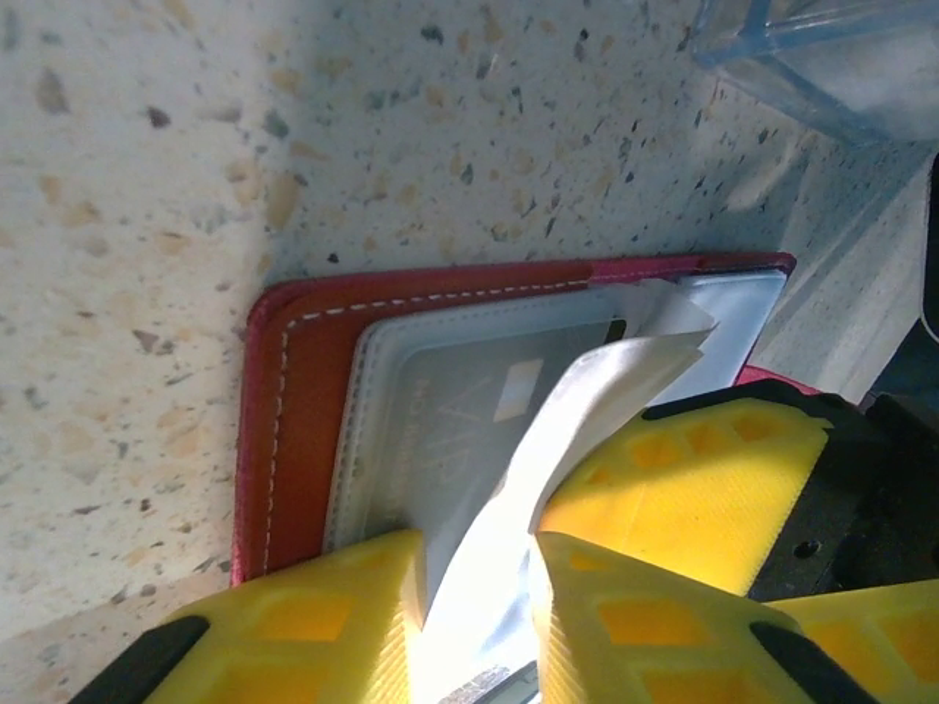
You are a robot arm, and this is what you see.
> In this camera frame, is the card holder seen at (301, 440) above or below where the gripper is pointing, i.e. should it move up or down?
up
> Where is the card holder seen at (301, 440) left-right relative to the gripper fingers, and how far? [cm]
left: 2.1
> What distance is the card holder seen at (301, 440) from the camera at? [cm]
6.9
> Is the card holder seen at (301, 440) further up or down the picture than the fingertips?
up
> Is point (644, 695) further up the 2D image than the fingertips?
no
